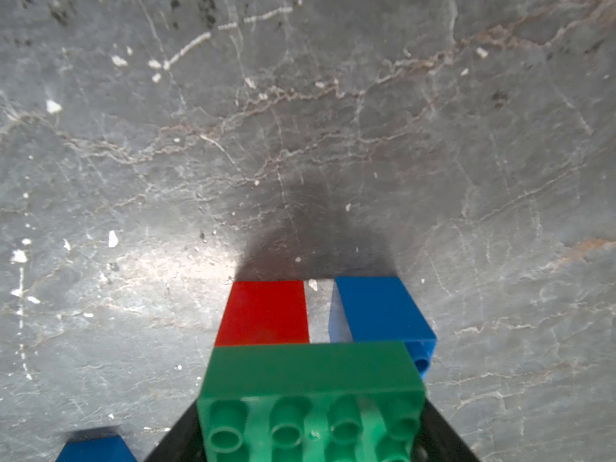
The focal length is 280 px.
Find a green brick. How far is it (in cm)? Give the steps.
Location: (300, 408)
Edges: (200, 418), (423, 404)
Size in pixels = √((423 − 200)² + (418 − 404)²) = 223 px
Physical size ≈ 6.0 cm
Depth = focal length × physical size / size in pixels = 280 × 6.0 / 223 = 7.5 cm
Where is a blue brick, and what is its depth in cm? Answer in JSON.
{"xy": [375, 312], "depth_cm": 11.3}
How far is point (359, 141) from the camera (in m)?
0.106
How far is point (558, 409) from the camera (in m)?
0.206
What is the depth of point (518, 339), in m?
0.166
